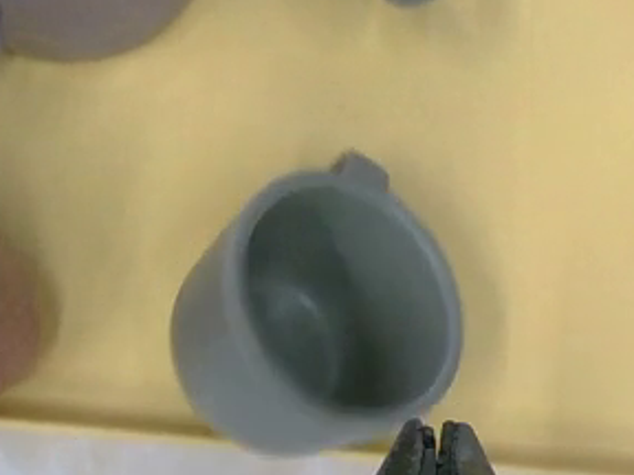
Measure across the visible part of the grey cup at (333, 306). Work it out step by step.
Actual span ≈ 7.2 cm
Edges: (193, 400), (433, 240)
Apparent span = sqrt((433 - 193)^2 + (400 - 240)^2) = 288 px
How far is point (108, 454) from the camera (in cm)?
24.7
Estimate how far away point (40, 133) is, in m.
0.257
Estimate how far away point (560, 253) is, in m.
0.274
